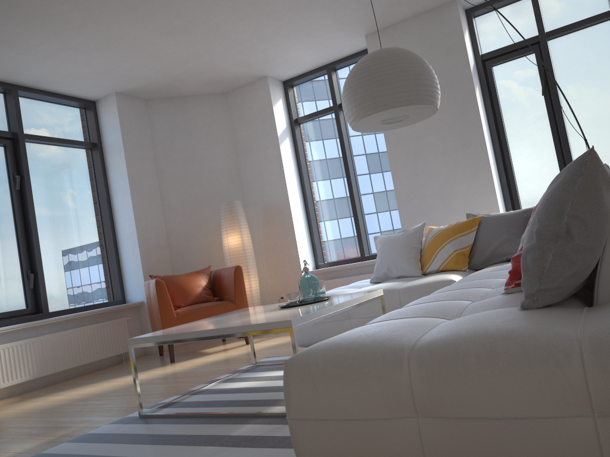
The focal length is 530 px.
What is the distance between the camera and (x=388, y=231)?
6.13 meters

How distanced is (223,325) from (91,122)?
4.38 meters

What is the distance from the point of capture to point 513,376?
49.3 inches

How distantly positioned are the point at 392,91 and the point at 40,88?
14.0 feet

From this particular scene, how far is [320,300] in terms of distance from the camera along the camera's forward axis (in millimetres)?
3111

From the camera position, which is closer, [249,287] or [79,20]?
[79,20]

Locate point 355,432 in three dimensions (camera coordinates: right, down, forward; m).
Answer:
(0.14, 0.56, 1.45)

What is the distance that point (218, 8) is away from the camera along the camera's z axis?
4.58 meters

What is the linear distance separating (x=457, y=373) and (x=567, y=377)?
249 millimetres

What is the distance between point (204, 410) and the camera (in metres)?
2.79

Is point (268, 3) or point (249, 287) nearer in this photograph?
point (268, 3)

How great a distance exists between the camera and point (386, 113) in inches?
122

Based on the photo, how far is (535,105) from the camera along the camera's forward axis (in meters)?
5.30

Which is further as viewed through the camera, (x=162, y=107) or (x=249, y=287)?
(x=162, y=107)

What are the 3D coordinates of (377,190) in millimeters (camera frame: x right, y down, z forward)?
(847, -450, 6184)

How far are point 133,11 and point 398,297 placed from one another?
10.4 feet

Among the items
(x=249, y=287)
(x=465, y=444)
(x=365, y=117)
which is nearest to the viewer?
(x=465, y=444)

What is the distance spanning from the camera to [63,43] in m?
4.72

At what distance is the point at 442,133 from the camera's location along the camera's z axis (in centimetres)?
531

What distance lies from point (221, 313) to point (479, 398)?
4053 millimetres

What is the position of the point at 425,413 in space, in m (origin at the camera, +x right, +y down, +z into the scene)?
(0.31, 0.48, 1.37)

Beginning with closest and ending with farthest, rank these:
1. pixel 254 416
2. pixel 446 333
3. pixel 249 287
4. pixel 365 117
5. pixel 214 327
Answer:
pixel 446 333 → pixel 254 416 → pixel 214 327 → pixel 365 117 → pixel 249 287

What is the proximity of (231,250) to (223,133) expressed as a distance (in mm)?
1588
